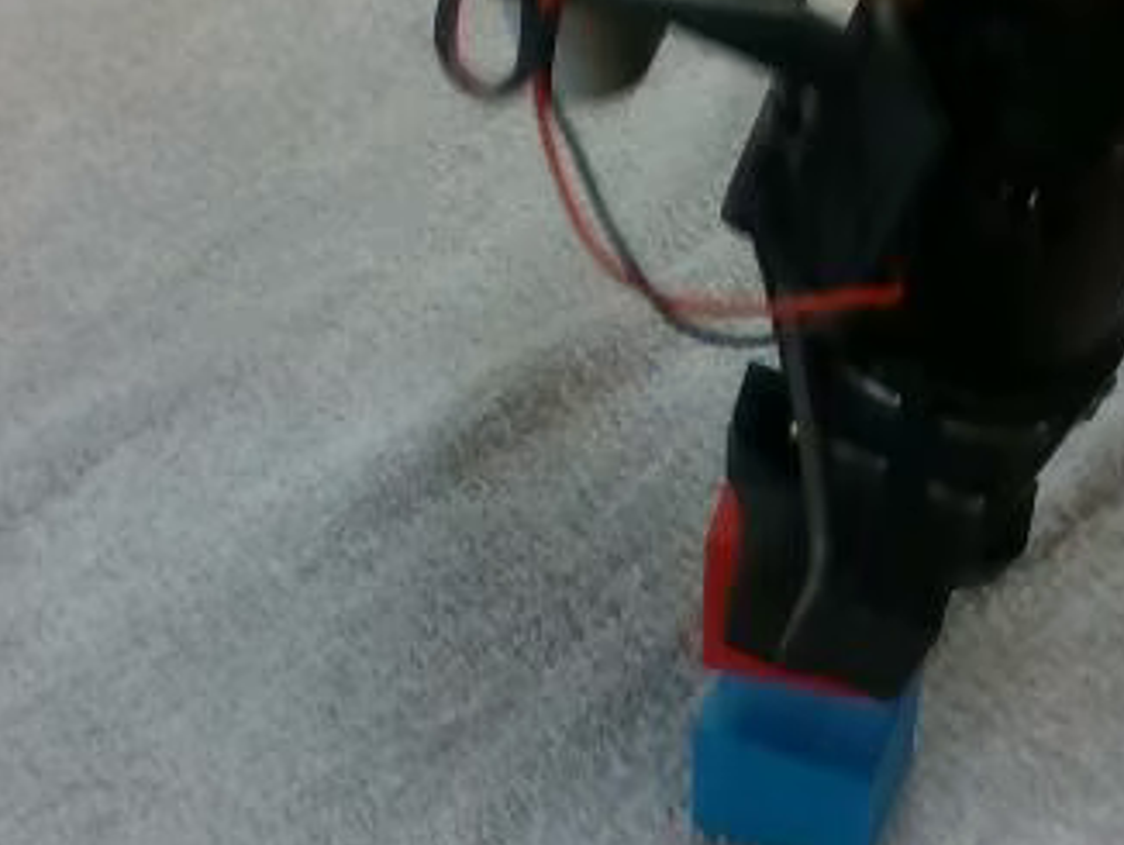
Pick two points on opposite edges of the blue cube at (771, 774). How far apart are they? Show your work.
Real size ≈ 4.2 cm
Endpoints: (692, 771), (902, 780)
Size in the image = √((902 - 692)² + (780 - 771)²) = 210 px
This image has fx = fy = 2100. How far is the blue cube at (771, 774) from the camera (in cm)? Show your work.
Depth = focal length × real size / size in the image = 2100 × 4.2 / 210 = 42.0 cm
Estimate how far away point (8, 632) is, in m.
0.46
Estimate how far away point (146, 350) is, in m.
0.51
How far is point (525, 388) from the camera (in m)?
0.51
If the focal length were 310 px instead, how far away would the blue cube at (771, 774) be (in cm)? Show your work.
Depth = focal length × real size / size in the image = 310 × 4.2 / 210 = 6.2 cm
